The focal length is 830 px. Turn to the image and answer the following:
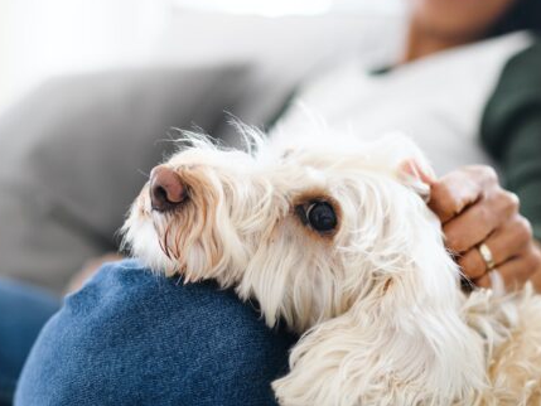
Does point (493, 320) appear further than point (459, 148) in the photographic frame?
No

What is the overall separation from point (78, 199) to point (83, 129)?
140 mm

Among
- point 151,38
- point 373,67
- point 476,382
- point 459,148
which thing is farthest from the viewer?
point 151,38

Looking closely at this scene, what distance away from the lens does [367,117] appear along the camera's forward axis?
1.35 m

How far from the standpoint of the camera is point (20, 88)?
3513 mm

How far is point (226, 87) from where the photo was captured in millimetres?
1713

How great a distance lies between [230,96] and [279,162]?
34.6 inches

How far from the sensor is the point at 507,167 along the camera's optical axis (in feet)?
3.88

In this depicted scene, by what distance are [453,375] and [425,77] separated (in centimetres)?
74

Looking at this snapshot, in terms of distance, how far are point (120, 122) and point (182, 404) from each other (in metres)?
1.00

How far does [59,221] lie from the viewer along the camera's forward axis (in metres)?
1.62

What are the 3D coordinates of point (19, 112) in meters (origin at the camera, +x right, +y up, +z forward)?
(-0.53, 0.19, 1.74)

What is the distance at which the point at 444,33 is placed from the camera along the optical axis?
1520mm

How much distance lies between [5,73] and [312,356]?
10.3ft

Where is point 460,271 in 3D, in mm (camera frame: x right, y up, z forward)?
(186, -67, 810)

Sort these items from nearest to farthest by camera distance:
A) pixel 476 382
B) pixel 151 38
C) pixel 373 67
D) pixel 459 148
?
1. pixel 476 382
2. pixel 459 148
3. pixel 373 67
4. pixel 151 38

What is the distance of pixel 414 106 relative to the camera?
1.30m

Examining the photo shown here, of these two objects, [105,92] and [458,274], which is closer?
[458,274]

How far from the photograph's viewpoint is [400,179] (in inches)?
32.4

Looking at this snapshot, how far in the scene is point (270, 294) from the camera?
0.80m

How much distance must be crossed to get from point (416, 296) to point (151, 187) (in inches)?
10.7

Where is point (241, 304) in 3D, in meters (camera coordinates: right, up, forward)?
(-0.03, -0.10, 0.80)
